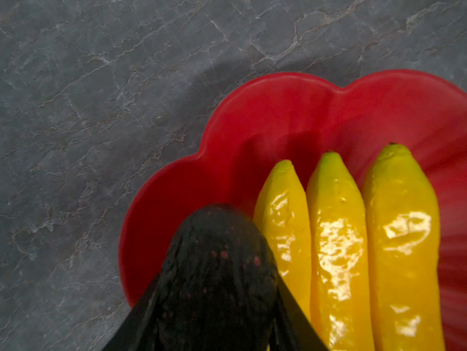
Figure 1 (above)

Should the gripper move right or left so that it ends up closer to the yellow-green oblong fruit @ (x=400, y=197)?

right

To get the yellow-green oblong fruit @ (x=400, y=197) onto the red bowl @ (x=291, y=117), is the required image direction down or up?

up

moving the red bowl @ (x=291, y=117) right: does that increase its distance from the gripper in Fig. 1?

yes

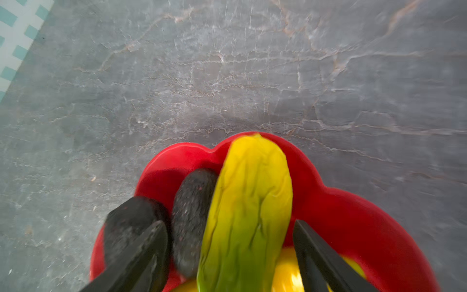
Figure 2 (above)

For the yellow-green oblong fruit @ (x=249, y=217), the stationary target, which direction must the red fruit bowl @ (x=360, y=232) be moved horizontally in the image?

left

